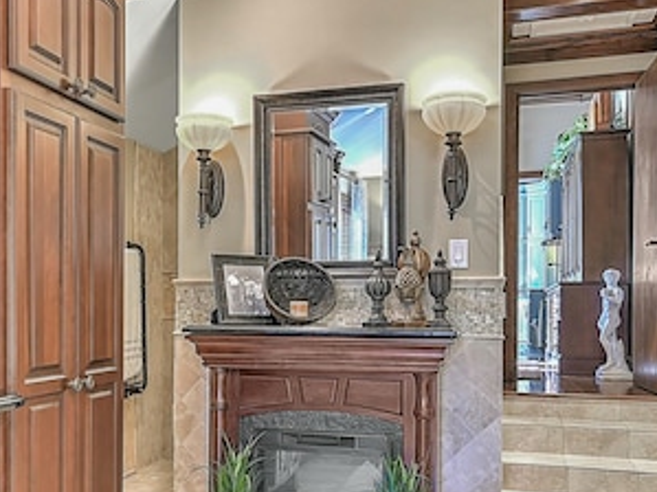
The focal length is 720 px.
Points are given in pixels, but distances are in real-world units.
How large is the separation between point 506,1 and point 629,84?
1358 mm

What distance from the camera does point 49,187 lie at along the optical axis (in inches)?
75.8

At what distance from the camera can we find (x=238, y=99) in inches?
141

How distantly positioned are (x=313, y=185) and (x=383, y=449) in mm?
1265

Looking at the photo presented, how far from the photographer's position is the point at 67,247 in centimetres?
200

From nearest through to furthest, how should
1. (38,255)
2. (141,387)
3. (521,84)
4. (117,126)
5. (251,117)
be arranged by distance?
(38,255), (117,126), (251,117), (141,387), (521,84)

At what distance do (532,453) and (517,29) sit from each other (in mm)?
2784

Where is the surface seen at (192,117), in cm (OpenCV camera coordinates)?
(-66, -61, 349)

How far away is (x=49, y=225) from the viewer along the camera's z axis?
6.29 feet

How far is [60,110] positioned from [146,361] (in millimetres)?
2886

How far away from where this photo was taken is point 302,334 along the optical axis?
9.86 ft

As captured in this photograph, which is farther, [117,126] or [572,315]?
[572,315]

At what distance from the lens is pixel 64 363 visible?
1.96m

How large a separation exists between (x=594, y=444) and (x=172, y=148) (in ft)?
10.5

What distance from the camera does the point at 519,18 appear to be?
4.54 metres

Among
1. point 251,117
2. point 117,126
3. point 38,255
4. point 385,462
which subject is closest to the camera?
point 38,255

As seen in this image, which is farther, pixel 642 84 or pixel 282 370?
pixel 642 84

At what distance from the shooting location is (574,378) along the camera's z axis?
18.4 feet

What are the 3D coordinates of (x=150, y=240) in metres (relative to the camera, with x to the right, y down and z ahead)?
(-1.16, -0.03, 4.66)

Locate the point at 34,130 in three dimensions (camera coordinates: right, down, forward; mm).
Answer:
(-765, -295, 1868)

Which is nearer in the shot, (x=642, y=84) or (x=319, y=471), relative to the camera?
(x=319, y=471)

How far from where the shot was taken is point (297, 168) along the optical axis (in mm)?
3478

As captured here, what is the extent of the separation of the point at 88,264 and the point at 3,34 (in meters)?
0.67
